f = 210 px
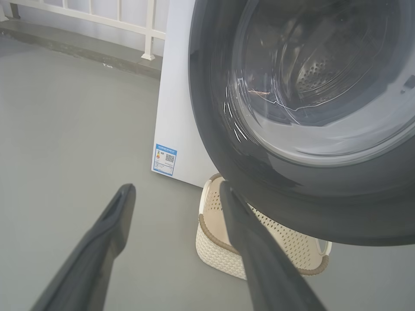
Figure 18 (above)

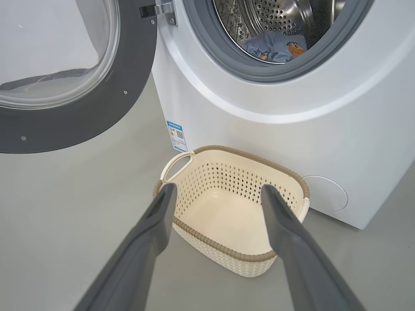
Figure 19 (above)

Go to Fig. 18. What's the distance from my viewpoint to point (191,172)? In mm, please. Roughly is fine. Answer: roughly 608 mm
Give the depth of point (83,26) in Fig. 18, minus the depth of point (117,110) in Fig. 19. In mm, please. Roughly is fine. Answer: 786 mm
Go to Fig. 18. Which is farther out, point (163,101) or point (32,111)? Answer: point (32,111)
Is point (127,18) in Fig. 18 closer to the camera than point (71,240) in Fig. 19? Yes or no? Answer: no
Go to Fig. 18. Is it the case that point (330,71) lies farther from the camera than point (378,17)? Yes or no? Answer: yes
